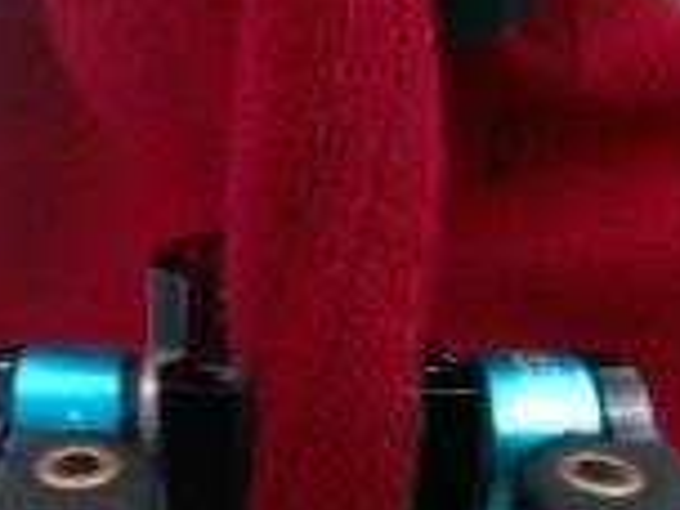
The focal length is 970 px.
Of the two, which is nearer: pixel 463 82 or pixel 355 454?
pixel 355 454

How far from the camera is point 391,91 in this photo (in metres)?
0.082

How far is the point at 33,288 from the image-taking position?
141 mm

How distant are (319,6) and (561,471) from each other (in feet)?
0.136

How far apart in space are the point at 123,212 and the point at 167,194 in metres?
0.014

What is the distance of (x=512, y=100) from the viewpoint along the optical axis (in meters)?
0.149

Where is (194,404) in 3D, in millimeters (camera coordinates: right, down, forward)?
(-13, 13, 82)

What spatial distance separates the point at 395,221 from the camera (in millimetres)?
82

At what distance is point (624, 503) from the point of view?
7.3cm

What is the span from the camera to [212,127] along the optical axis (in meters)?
0.097

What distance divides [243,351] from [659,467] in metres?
0.034

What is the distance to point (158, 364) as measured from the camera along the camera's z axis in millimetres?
86

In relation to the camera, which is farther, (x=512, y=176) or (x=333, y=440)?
(x=512, y=176)

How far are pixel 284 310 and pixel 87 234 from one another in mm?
65

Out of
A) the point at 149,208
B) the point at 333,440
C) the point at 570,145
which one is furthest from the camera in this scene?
the point at 570,145

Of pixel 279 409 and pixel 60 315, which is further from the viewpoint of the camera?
pixel 60 315

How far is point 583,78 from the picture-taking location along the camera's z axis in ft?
0.494

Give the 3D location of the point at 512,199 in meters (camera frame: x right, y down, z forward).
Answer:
(0.024, -0.008, 0.144)

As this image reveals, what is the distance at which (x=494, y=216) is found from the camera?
0.468ft

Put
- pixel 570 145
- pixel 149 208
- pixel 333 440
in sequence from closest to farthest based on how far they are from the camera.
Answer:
pixel 333 440
pixel 149 208
pixel 570 145

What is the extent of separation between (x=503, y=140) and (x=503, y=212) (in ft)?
0.043

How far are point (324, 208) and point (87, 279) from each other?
68mm

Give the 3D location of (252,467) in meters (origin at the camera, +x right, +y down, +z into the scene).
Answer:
(-0.008, 0.018, 0.084)
